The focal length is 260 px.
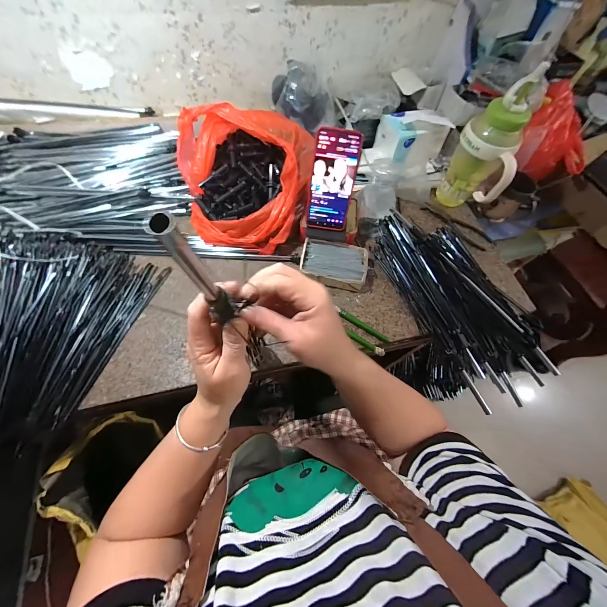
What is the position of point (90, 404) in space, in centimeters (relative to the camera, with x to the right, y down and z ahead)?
(-33.8, 16.1, 41.9)

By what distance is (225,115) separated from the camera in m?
0.499

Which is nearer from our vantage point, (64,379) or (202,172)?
(64,379)

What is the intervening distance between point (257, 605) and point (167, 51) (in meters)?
0.861

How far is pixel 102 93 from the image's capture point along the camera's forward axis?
0.590m

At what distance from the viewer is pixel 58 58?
0.528 m

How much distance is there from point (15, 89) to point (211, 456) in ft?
2.753

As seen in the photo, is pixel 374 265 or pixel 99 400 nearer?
pixel 99 400

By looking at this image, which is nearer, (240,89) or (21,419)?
(21,419)

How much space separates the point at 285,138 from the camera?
1.682ft

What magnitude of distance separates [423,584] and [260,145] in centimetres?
67.0

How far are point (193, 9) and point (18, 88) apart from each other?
15.93 inches

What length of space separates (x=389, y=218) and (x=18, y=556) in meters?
0.864

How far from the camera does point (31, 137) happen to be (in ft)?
1.931

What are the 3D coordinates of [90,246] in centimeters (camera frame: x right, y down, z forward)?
(-40.7, -10.9, 50.4)

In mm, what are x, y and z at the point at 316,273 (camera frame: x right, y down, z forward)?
(25, -56, 502)

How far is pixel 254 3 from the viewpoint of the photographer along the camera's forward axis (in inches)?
20.55

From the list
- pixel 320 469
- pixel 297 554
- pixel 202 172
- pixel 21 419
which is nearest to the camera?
pixel 297 554

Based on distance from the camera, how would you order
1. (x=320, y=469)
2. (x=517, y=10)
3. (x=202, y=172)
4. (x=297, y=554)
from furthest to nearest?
(x=517, y=10) > (x=202, y=172) > (x=320, y=469) > (x=297, y=554)

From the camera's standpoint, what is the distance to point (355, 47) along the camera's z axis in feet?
2.043

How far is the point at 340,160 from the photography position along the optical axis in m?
0.450

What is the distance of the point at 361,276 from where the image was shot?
1.684ft

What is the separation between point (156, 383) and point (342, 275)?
1.228ft
